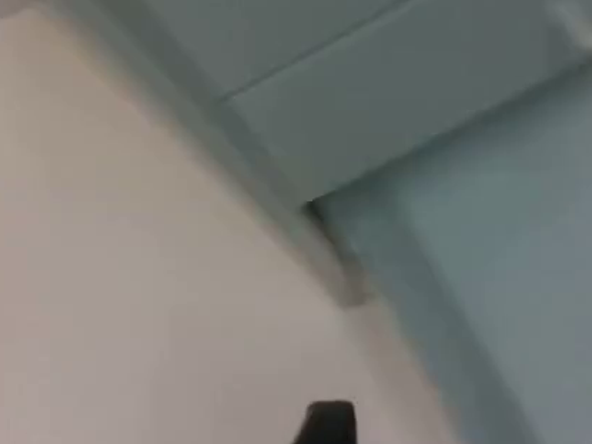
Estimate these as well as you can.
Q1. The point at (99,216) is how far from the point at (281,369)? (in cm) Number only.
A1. 15.8

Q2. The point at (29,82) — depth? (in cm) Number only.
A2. 59.6

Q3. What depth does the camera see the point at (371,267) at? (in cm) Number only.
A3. 40.1

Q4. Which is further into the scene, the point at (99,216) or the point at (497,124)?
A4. point at (99,216)

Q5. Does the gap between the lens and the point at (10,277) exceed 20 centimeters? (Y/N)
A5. Y

